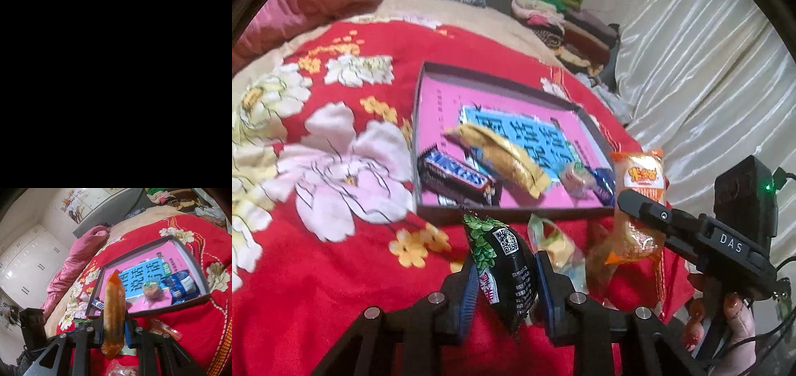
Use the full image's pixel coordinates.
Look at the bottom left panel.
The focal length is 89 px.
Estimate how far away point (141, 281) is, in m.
0.222
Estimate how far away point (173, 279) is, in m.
0.140
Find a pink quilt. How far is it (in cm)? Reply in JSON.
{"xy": [69, 275], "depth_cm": 69.2}
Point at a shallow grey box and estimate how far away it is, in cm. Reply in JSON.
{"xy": [94, 292], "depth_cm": 29.9}
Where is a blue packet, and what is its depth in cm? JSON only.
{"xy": [180, 284], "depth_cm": 12.3}
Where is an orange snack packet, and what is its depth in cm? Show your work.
Pixel: (115, 314)
Edge pixels: (103, 314), (125, 315)
Size in the image = sqrt((125 - 103)^2 + (315 - 314)^2) = 22 px
Real size ≈ 2.3 cm
Depth = focal length * real size / size in the image = 89 * 2.3 / 22 = 9.3 cm
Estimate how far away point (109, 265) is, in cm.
36.0
